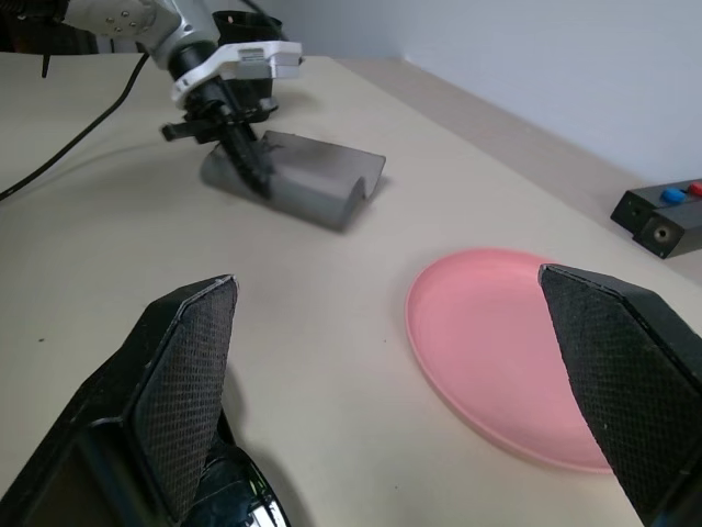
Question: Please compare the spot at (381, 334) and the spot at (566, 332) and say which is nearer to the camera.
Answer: The nearer one is the spot at (566, 332).

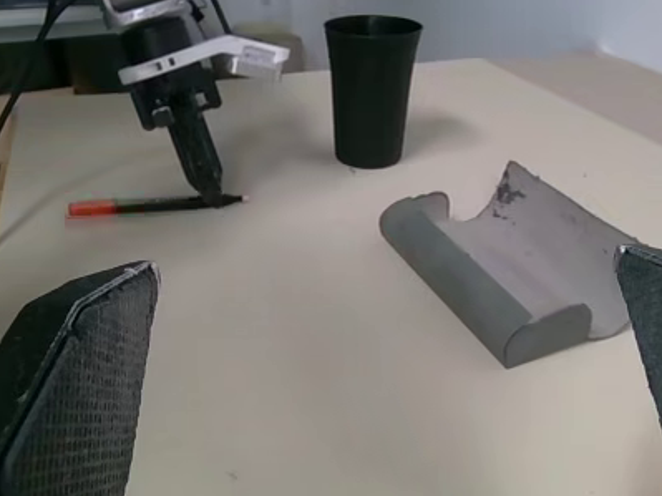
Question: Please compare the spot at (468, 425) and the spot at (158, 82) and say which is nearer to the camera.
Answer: The nearer one is the spot at (468, 425).

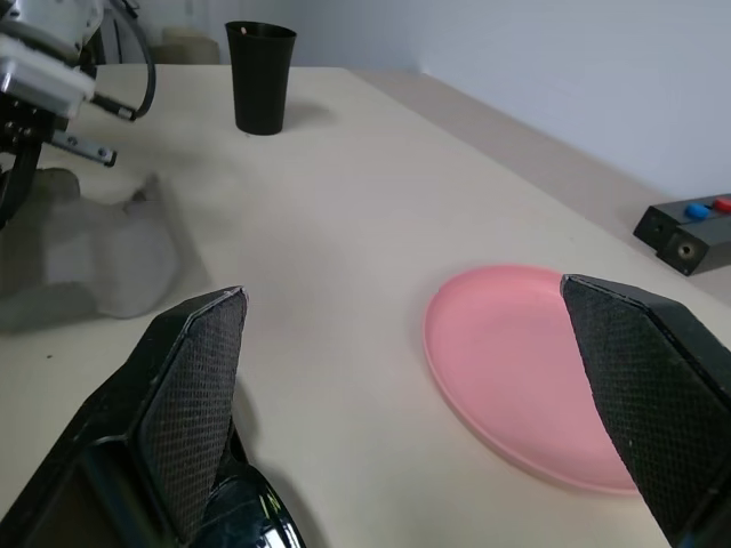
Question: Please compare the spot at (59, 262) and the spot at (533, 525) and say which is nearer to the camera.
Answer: The nearer one is the spot at (533, 525).

